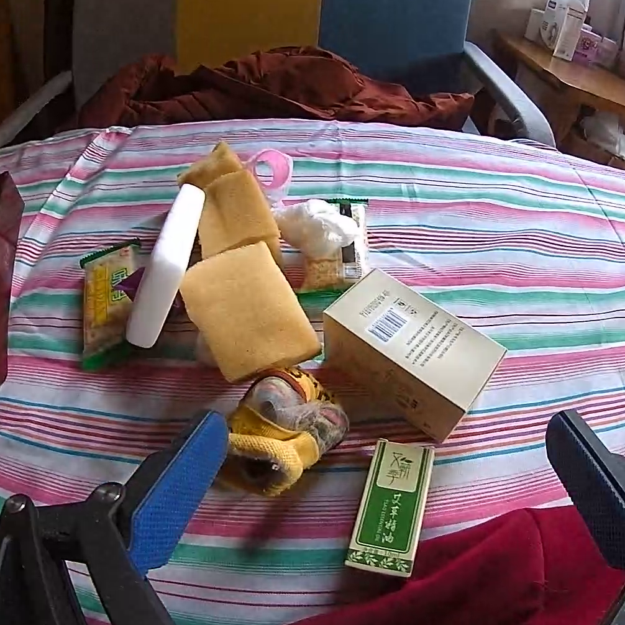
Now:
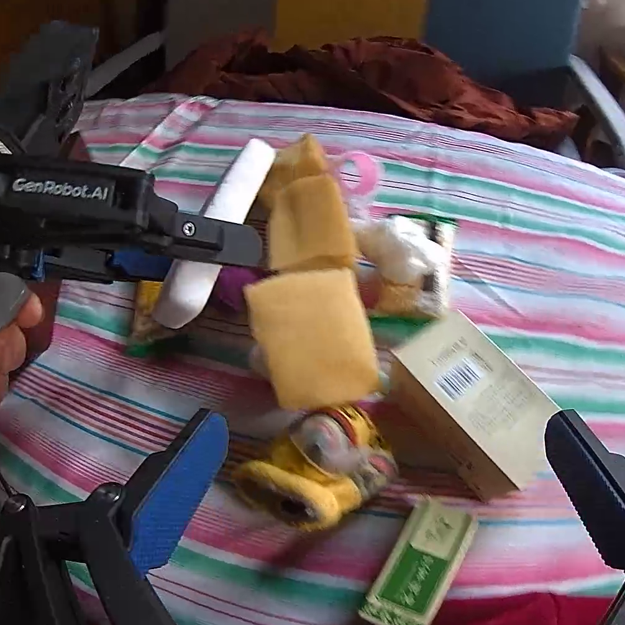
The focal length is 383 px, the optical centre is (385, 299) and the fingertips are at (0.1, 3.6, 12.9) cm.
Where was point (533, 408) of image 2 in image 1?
[466, 341]
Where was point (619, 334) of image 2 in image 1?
[537, 278]
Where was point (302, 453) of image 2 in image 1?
[257, 414]
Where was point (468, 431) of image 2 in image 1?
[406, 367]
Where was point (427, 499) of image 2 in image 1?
[382, 442]
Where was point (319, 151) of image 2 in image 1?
[233, 154]
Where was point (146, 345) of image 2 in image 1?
[98, 356]
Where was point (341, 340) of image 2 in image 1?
[272, 306]
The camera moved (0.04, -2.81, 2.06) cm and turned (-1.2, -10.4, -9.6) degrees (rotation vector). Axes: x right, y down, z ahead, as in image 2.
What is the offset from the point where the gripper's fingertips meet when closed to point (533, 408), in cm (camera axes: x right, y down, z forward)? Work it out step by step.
Same point in image 1: (466, 341)
Lens distortion: too large to triangulate
Depth ≈ 18.5 cm
Right of the camera ≈ 7.8 cm
Down from the camera ≈ 5.8 cm
Offset = (right, down, depth) - fingertips = (7.8, 5.8, 18.5) - (0.1, 3.6, 12.9) = (7.7, 2.2, 5.6) cm
Between the fingers? no
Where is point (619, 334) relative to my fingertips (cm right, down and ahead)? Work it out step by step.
Same point in image 1: (537, 278)
Lens distortion: too large to triangulate
Depth ≈ 28.2 cm
Right of the camera ≈ 19.9 cm
Down from the camera ≈ 3.0 cm
Offset = (right, down, depth) - fingertips = (19.9, 3.0, 28.2) - (0.1, 3.6, 12.9) = (19.8, -0.6, 15.3) cm
Between the fingers? no
